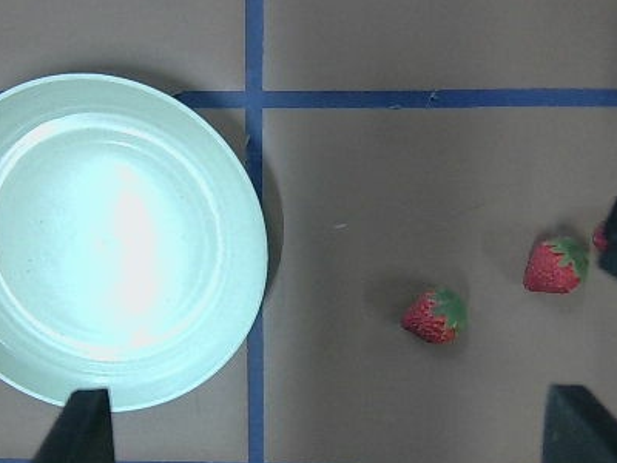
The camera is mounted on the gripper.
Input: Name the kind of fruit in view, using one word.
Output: Strawberry
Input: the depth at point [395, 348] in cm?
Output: 44.2
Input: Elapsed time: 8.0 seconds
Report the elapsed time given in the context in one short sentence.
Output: The elapsed time is 8.0 seconds.
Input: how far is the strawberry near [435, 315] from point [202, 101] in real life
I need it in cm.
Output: 17.9
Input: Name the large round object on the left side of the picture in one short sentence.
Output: It is a pale plate.
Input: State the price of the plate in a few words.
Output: Can't tell from the photo.
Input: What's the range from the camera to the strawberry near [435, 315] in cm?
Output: 41.3
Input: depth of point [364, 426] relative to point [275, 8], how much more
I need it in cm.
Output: 6.4
